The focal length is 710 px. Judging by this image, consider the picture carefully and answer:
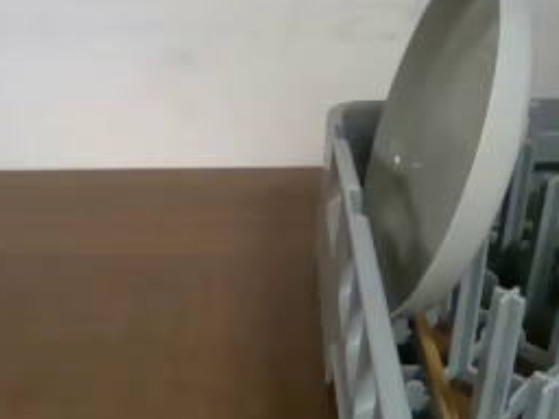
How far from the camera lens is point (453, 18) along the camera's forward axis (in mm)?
394

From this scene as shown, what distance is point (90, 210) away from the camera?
0.564 meters

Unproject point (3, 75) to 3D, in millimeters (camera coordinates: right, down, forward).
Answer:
(-233, -113, 597)

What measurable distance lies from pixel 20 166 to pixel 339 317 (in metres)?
0.423

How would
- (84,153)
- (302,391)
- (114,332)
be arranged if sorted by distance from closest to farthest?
(302,391)
(114,332)
(84,153)

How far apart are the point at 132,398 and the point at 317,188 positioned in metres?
0.277

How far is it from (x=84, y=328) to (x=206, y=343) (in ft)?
0.252

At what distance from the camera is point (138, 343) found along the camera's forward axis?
0.406m

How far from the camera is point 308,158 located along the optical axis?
62.9cm

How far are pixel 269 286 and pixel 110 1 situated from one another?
273 millimetres

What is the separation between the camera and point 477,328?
0.359m

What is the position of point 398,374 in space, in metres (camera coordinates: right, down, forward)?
(0.037, 0.052, 0.219)

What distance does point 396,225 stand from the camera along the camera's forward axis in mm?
408

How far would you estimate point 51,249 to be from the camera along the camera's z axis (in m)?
0.506

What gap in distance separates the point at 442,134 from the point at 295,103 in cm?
23.0

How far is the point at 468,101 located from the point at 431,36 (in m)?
0.072

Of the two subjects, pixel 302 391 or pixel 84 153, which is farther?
pixel 84 153

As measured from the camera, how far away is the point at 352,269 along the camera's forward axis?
29.9 cm

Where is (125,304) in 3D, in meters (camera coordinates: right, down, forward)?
(-0.098, 0.060, 0.444)

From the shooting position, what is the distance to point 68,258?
1.628ft

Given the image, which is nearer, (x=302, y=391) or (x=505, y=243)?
(x=302, y=391)

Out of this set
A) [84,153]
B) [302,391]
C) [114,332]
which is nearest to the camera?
[302,391]
